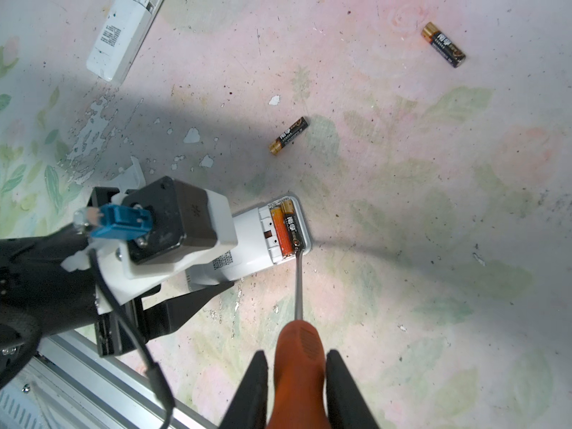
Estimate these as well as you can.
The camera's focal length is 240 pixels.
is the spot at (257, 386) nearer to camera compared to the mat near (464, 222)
Yes
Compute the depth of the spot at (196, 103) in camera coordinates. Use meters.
Somewhere near 0.284 m.
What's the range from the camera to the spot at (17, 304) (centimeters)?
The depth is 12.3 cm.
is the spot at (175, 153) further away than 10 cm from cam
Yes
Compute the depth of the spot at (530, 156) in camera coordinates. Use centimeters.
Its depth is about 18.6 cm.
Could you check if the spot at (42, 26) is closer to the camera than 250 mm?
No
